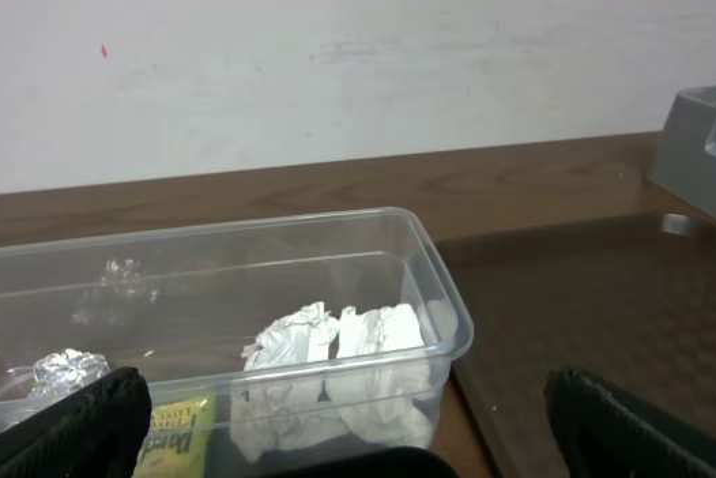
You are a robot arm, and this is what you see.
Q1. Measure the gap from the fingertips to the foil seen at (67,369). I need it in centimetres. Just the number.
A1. 28.3

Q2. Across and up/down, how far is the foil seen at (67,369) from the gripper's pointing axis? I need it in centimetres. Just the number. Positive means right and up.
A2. [-18.9, -14.2]

